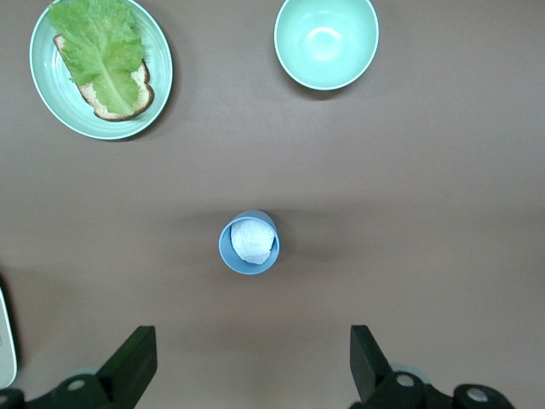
Tell me the distance from the viewpoint to pixel (243,102). 0.492 m
Give the pixel coordinates of a pale green bowl. (326,41)
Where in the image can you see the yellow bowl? yellow bowl not found
Point to the green plate. (51,102)
